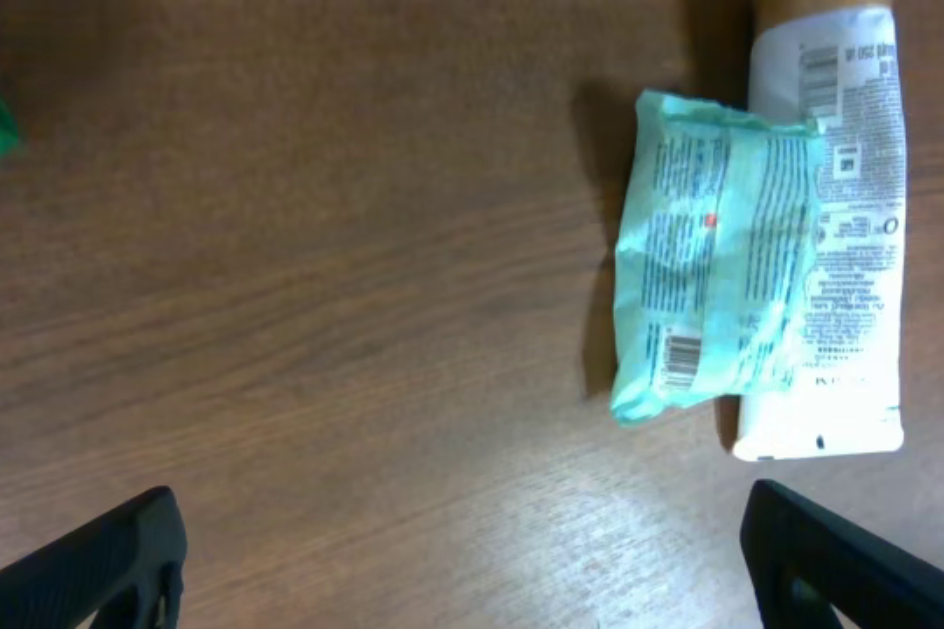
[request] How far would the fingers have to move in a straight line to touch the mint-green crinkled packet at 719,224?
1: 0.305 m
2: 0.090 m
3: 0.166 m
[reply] 3
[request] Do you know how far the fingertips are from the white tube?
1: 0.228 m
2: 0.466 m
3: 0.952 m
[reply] 1
